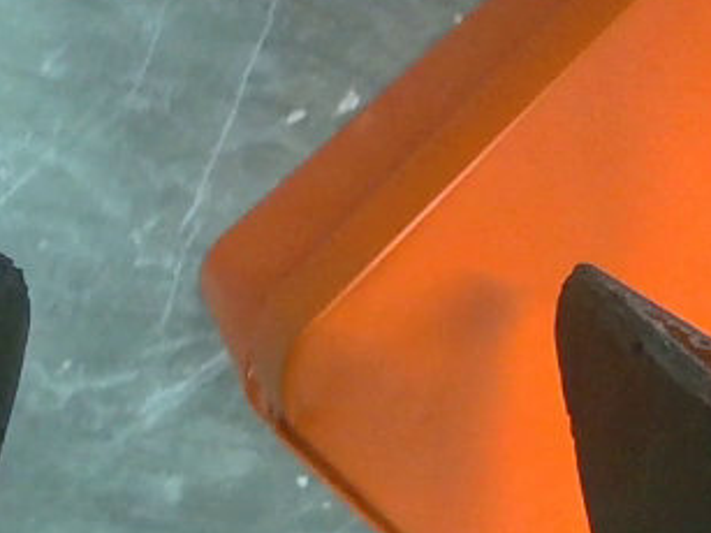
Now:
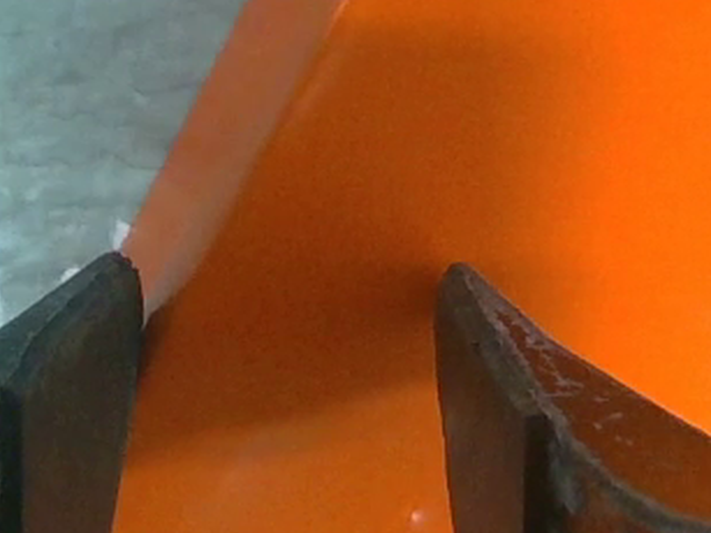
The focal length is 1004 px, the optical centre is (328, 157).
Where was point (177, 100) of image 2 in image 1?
[438, 12]
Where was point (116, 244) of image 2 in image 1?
[339, 111]
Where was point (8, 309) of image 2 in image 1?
[237, 122]
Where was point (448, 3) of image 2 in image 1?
out of view
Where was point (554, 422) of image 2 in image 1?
on the gripper
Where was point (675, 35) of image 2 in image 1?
out of view
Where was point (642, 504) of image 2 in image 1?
on the gripper
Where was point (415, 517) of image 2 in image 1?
hidden
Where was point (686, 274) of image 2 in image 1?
out of view
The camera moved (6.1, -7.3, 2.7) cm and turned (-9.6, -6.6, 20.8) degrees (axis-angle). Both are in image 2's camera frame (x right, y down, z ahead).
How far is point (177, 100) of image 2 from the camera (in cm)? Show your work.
Match in image 1: (438, 12)
Lens distortion: small
Without the rotation = (438, 12) rotated by (9.6, 6.6, -20.8) degrees = (468, -220)
Shift in y = -220 − 100 = -320 px
Pixels from centre = -220 − 157 = -377 px
Depth = (focal length × move down − pixels from centre × move ahead) ÷ shift = (1004 × (-7.3) − (-377) × 2.7) ÷ (-320) = (-7329.2 − (-1017.9)) ÷ (-320) = -6311.3 ÷ (-320) = 19.7 cm
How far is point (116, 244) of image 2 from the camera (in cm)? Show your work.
Match in image 1: (339, 111)
Lens distortion: small
Without the rotation = (339, 111) rotated by (9.6, 6.6, -20.8) degrees = (406, -80)
Shift in y = -80 − 244 = -324 px
Pixels from centre = -80 − 157 = -237 px
Depth = (focal length × move down − pixels from centre × move ahead) ÷ shift = (1004 × (-7.3) − (-237) × 2.7) ÷ (-324) = (-7329.2 − (-639.9)) ÷ (-324) = -6689.3 ÷ (-324) = 20.6 cm
